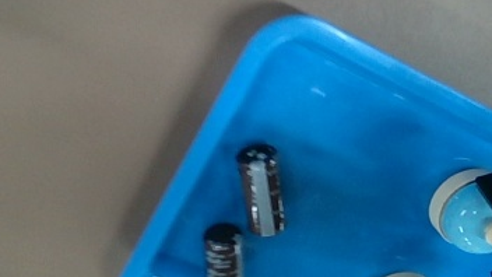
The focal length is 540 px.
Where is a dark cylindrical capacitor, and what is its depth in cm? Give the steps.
Position in the image: (259, 165)
Opposite edges: (255, 146), (266, 235)
Apparent span = √((266 - 255)² + (235 - 146)²) = 90 px
Actual span ≈ 6.4 cm
Depth = focal length × actual span / apparent span = 540 × 6.4 / 90 = 38.4 cm
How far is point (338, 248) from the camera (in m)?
0.43
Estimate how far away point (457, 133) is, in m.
0.40
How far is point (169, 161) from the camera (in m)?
0.40
